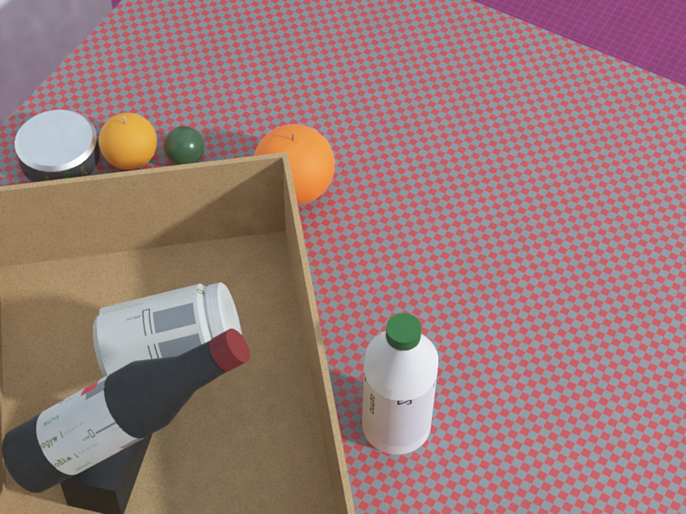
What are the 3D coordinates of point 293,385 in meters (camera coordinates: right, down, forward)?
(-0.047, 0.121, 1.347)

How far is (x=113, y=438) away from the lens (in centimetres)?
115.9

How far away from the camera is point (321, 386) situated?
1242 mm

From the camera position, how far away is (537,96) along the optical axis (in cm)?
157.2

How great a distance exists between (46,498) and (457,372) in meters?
0.399

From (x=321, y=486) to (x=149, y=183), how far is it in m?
0.331

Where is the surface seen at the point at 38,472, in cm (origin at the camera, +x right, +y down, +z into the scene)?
(-25.4, 17.9, 118.6)

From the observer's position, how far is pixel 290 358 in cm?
136.5

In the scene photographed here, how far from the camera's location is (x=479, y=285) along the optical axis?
1.420 meters

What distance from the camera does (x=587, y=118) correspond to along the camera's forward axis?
1.553 metres

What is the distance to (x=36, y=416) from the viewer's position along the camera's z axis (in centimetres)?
119.9

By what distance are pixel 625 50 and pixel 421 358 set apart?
70.58 inches

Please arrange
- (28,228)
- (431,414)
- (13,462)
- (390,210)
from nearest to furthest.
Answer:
(13,462)
(431,414)
(28,228)
(390,210)

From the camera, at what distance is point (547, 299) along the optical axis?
4.630 ft

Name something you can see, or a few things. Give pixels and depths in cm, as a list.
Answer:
- can (57, 146): 147.7 cm

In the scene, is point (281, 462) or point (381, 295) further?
point (381, 295)

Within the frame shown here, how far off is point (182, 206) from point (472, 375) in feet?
1.072

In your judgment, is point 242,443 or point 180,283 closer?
point 242,443
